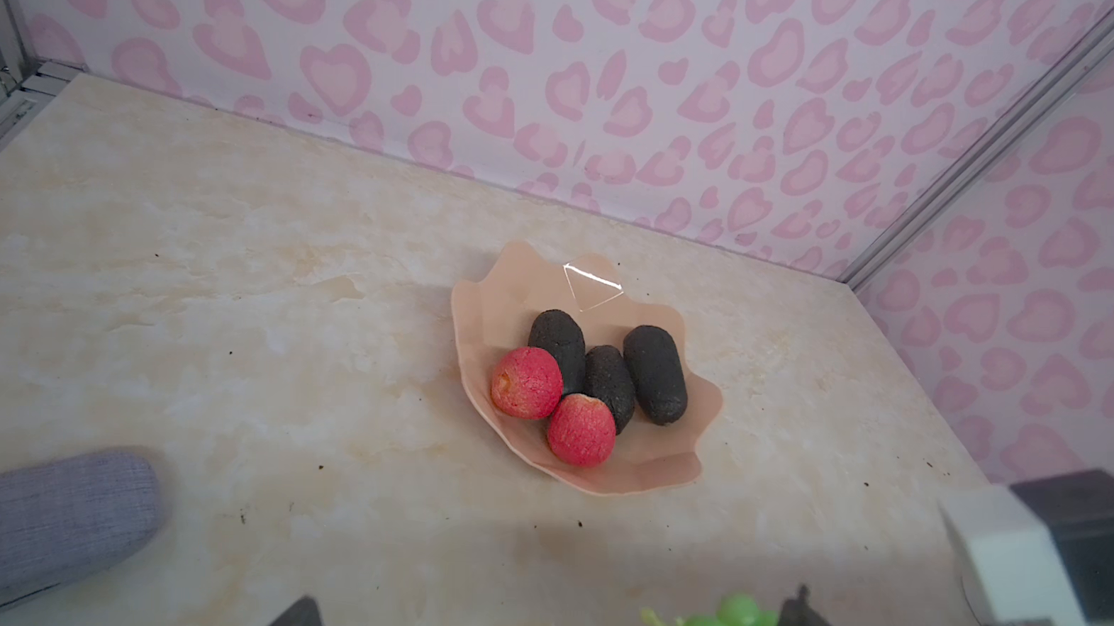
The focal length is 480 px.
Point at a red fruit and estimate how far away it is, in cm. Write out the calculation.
Location: (527, 377)
Edges: (491, 378), (562, 387)
Span in pixels = sqrt((562 - 491)**2 + (387 - 378)**2) = 72 px
Physical span ~ 5.5 cm
Distance = focal length * physical span / span in pixels = 480 * 5.5 / 72 = 36.7 cm
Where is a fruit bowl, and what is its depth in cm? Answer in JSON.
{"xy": [527, 286], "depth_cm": 46.2}
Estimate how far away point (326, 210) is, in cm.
47.9
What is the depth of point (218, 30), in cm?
48.9
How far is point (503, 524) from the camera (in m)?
0.352
